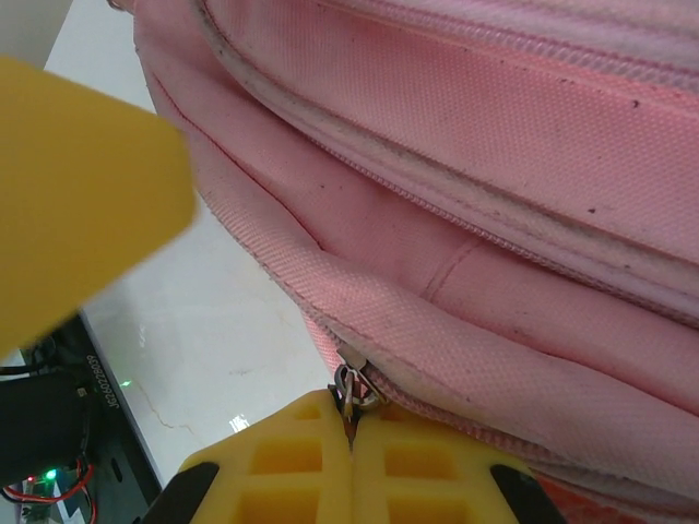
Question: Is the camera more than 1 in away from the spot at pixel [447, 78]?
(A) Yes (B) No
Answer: A

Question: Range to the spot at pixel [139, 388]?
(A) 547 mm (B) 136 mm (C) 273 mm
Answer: C

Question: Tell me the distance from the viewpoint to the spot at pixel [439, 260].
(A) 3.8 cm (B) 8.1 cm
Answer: B

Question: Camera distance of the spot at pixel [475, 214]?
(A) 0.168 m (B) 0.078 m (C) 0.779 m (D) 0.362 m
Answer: B

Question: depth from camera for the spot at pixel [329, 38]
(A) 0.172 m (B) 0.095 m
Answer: B

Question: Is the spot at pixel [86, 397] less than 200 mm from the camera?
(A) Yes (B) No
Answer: B

